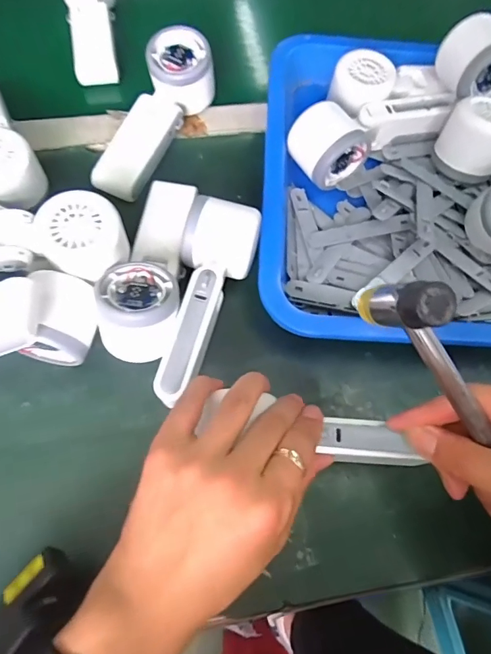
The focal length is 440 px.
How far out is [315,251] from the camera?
378 mm

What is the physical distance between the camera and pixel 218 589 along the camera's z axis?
0.215m

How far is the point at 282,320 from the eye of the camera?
1.085 feet

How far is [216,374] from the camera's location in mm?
344

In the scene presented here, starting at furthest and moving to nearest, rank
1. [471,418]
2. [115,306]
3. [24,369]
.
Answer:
[24,369] > [115,306] > [471,418]

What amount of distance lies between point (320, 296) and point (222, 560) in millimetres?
214

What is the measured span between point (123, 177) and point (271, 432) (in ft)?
0.877

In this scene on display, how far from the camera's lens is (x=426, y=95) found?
41.3 centimetres

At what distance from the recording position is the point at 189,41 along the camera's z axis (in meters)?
0.402

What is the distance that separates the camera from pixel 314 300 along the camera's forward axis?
35.5 cm

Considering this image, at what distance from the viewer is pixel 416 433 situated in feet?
0.876

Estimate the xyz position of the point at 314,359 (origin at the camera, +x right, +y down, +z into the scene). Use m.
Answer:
(0.057, 0.027, 0.358)

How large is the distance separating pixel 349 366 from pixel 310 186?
171 mm

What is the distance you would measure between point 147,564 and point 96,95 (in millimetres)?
460

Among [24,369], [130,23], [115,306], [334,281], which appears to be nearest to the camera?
[115,306]

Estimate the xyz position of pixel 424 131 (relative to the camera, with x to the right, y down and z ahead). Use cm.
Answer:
(16.9, -18.5, 41.4)

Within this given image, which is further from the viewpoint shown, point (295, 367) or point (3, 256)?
point (295, 367)

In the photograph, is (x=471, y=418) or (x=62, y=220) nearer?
(x=471, y=418)

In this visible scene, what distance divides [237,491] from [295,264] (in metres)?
0.217

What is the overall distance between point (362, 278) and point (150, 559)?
0.852ft

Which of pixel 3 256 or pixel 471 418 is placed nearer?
pixel 471 418

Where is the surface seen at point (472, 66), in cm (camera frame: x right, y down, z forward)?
(19.5, -22.4, 37.7)

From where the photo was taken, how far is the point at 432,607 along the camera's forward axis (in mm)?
856
